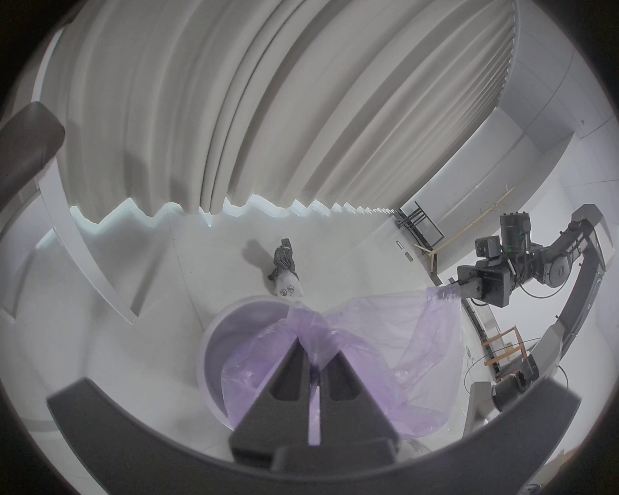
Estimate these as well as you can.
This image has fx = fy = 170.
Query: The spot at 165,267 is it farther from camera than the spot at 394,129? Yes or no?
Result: No.
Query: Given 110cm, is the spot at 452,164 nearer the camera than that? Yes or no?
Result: No.
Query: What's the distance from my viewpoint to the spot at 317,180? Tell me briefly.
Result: Around 86.0cm.
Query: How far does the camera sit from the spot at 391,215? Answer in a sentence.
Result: It's about 237.8cm away.
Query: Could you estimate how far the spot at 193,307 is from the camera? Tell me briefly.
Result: Depth: 38.7cm.
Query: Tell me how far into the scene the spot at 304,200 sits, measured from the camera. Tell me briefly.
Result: Looks like 95.2cm.
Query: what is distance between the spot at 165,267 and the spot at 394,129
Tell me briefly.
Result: 122.2cm or so.
